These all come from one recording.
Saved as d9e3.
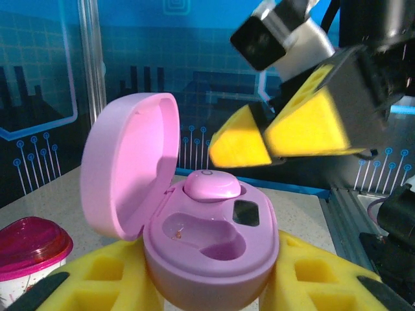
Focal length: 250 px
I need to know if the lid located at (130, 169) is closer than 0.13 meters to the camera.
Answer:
yes
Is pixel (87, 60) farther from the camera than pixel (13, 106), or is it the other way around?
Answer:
pixel (87, 60)
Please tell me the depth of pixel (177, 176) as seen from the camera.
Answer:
about 0.739 meters
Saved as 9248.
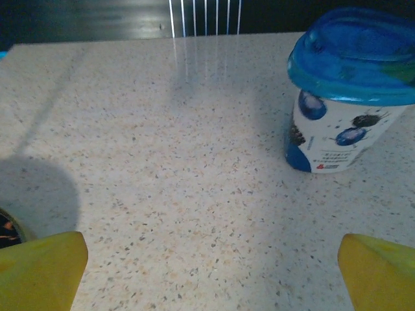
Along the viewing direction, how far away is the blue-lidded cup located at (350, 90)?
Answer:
about 0.146 meters
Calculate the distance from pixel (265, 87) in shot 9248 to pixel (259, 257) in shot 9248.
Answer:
about 0.217 meters
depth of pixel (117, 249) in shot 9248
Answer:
about 0.182 meters
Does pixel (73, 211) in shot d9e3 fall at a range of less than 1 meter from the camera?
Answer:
yes
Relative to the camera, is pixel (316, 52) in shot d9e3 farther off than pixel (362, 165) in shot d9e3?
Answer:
no
